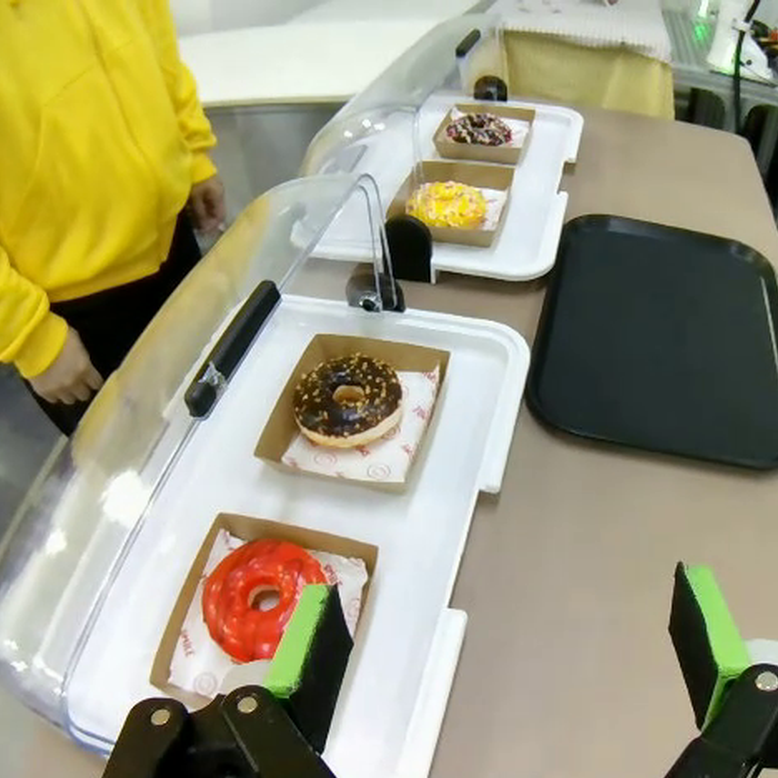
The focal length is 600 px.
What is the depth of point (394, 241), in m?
0.612
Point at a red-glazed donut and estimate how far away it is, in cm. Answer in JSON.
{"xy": [265, 566], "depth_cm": 39.5}
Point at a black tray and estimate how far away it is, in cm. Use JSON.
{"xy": [664, 348], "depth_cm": 58.0}
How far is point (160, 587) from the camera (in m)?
0.419
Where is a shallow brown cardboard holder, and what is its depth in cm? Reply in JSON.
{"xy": [246, 527], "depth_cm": 42.8}
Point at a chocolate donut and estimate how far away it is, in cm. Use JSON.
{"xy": [349, 399], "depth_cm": 49.3}
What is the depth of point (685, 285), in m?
0.642
